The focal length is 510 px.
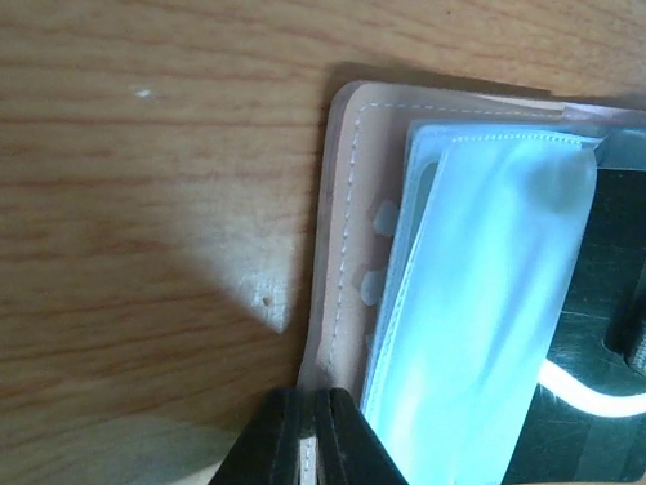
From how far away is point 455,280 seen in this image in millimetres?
105

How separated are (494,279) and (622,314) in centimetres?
3.9

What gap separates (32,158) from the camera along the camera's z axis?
0.06m

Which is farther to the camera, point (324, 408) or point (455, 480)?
point (455, 480)

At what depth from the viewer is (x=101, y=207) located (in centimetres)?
6.5

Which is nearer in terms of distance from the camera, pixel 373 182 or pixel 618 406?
pixel 373 182

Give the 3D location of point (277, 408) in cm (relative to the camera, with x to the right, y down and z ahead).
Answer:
(-0.7, 2.7, 8.3)

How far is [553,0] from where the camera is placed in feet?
0.32

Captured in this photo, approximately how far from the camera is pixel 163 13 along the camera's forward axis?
0.06 m

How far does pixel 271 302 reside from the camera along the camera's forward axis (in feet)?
0.28

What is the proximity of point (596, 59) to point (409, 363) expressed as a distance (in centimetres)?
7.8

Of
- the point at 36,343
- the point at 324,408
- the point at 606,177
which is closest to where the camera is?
the point at 36,343

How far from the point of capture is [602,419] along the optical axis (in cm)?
13.5

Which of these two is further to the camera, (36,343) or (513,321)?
(513,321)

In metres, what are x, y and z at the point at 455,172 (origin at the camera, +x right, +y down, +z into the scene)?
(0.024, -0.013, 0.094)

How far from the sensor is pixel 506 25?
0.308 ft

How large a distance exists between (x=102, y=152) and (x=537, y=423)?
122 millimetres

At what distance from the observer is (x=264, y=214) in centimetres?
7.9

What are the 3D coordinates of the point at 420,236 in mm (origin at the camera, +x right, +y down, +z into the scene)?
(18, -1, 96)

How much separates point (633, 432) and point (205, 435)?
117mm

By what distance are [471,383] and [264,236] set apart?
0.220ft

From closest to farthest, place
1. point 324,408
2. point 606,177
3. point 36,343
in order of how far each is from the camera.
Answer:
point 36,343, point 324,408, point 606,177
